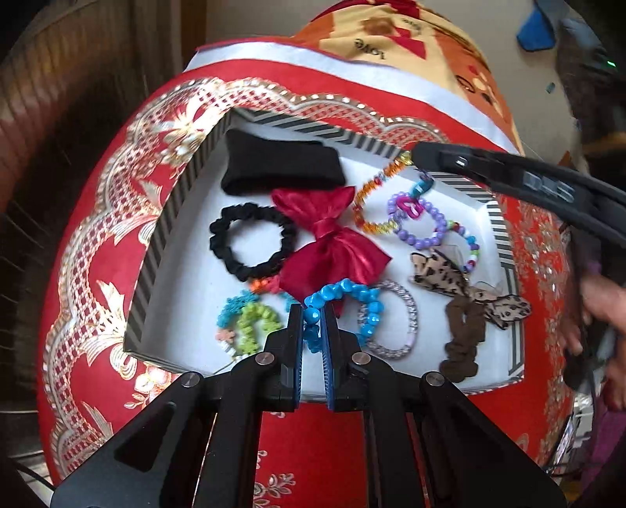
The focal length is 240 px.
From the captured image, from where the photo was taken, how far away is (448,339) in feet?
0.593

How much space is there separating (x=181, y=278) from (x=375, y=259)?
14.0 cm

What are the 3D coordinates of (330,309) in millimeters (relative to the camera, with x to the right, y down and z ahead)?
(10, 26, 116)

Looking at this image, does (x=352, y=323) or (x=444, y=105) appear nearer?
(x=352, y=323)

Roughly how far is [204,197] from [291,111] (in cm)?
13.6

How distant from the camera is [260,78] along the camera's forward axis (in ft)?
0.740

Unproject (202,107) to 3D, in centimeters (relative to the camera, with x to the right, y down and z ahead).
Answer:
(-12.2, -16.8, 21.6)

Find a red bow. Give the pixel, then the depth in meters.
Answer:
(332, 242), 0.171 meters

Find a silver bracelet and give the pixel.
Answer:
[395, 317]

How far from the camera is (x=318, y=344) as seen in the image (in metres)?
0.129

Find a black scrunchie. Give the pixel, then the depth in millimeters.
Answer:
(250, 244), 178 millimeters

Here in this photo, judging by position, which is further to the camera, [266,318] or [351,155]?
[351,155]

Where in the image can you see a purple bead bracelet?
(422, 231)

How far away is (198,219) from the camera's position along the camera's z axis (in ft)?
0.571

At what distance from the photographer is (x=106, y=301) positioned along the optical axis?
0.442 feet

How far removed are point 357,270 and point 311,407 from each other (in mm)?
101

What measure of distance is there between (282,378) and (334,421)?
102mm

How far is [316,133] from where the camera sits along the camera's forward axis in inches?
8.48

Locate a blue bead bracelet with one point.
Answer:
(352,297)

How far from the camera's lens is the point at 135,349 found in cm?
10.7

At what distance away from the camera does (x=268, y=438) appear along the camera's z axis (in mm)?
126

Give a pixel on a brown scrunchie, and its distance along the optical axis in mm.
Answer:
[470, 309], 183 mm

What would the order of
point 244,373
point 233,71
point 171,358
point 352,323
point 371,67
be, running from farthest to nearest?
point 371,67 > point 233,71 > point 352,323 > point 171,358 > point 244,373
